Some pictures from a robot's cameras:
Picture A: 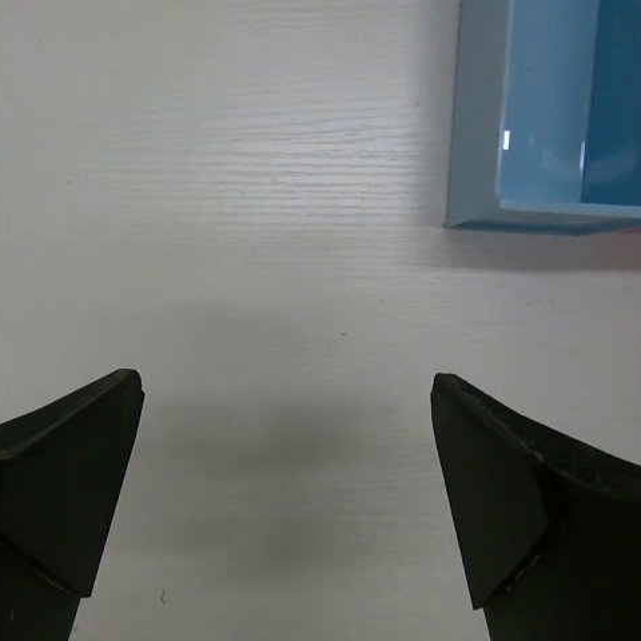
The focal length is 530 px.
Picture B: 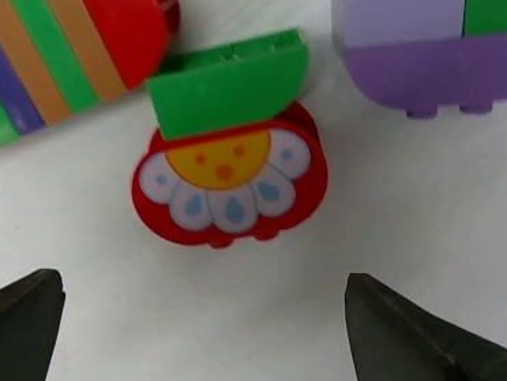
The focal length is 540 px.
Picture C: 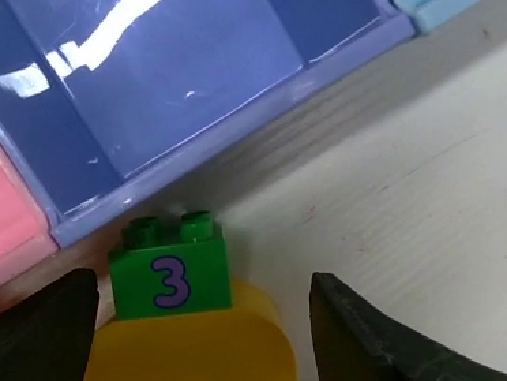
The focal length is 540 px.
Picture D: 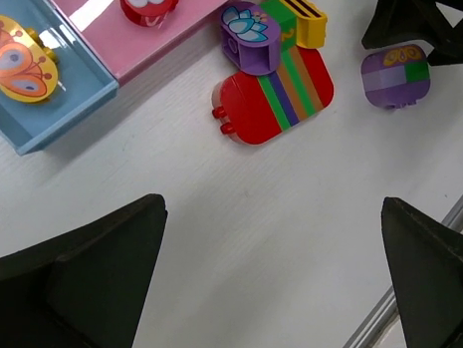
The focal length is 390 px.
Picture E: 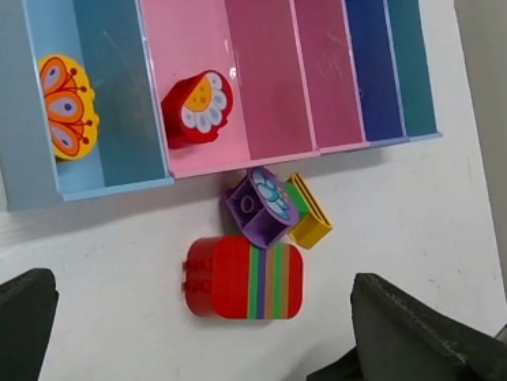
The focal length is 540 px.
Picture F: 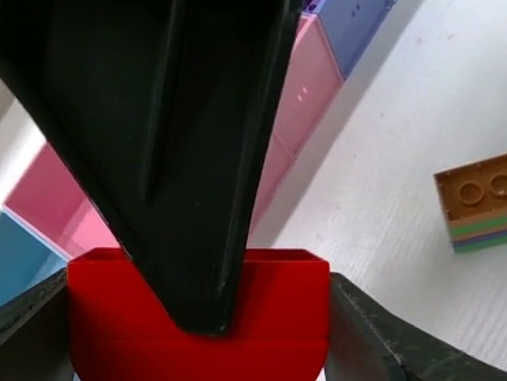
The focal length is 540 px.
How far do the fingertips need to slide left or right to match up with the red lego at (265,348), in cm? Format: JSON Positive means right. {"right_cm": 1.7}
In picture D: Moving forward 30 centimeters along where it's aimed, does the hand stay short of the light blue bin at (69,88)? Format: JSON {"value": false}
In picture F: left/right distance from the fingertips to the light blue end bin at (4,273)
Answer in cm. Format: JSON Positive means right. {"right_cm": -17.6}
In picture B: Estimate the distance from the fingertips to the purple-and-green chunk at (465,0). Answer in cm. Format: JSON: {"value_cm": 10.4}
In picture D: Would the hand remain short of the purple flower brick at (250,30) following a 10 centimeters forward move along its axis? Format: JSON {"value": true}
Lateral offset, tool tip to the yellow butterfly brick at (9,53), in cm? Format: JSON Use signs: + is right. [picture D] {"right_cm": -18.4}
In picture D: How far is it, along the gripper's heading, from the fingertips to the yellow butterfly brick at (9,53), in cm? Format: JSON {"value_cm": 14.1}
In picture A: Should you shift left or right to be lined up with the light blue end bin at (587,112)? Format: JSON {"value": "right"}
